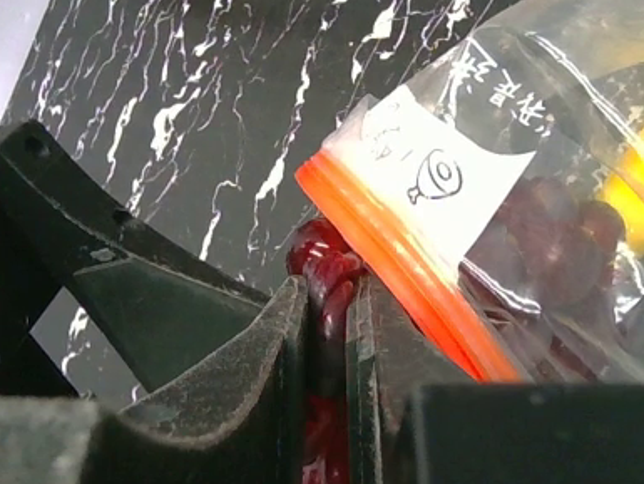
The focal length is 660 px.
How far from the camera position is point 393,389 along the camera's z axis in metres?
0.081

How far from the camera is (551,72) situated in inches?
6.72

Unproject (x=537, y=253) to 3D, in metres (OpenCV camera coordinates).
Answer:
(0.053, 0.003, 0.159)

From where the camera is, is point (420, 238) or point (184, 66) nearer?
point (420, 238)

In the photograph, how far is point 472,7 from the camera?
0.328 meters

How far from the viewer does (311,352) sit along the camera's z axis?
0.132 meters

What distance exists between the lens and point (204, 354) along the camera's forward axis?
0.212 metres

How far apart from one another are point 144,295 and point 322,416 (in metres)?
0.092

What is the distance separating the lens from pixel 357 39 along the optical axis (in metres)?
0.375

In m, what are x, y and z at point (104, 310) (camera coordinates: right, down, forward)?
(-0.067, 0.021, 0.210)

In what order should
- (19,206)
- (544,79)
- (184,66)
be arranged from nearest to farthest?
(544,79)
(19,206)
(184,66)

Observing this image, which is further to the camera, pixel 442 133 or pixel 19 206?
pixel 19 206

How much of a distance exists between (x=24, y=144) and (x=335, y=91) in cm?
21.5

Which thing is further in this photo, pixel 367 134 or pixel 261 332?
pixel 367 134

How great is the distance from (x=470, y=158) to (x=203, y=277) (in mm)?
88

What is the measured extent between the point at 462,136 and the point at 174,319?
0.103m

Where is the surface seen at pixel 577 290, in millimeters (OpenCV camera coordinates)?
(65, 12, 163)

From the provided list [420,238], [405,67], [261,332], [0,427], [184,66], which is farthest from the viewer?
[184,66]

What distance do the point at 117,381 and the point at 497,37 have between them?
0.357m

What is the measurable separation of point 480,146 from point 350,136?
3.4cm

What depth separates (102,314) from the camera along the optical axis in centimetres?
21.0

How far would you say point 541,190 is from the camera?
163mm

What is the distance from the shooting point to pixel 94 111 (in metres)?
0.540
